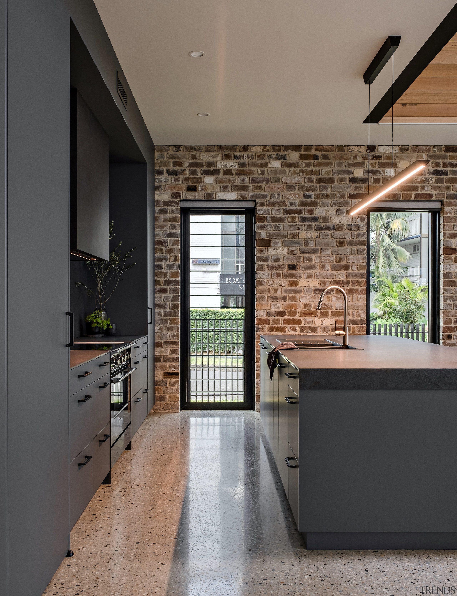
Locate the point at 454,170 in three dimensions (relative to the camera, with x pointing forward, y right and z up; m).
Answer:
(4.64, 2.41, 1.37)

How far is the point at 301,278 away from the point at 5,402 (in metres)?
3.62

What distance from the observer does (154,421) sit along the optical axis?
4242 mm

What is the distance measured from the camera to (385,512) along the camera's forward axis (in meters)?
1.92

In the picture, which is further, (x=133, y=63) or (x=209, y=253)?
(x=209, y=253)

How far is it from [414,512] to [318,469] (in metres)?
0.46

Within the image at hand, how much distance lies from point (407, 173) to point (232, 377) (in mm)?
2922

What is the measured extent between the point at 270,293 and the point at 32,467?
334 cm

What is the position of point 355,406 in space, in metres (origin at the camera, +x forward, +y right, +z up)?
(1.93, 0.57, -0.48)

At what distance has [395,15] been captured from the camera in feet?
8.08

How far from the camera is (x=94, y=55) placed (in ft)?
7.77

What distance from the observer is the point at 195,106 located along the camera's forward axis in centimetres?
366

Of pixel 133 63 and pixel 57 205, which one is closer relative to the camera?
pixel 57 205

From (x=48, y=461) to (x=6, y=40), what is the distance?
1.50 metres

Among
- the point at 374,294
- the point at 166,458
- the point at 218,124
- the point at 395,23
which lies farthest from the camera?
the point at 374,294

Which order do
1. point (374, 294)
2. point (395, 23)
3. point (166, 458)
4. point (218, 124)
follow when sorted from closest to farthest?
1. point (395, 23)
2. point (166, 458)
3. point (218, 124)
4. point (374, 294)

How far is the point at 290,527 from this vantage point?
2230mm

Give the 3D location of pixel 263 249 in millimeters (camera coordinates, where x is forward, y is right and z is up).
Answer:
(4609, 372, 514)

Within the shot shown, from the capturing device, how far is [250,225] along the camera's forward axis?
188 inches

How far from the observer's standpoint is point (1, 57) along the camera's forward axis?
4.39 feet

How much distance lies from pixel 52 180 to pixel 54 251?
29cm

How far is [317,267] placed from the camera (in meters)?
4.62

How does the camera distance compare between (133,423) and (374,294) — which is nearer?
(133,423)
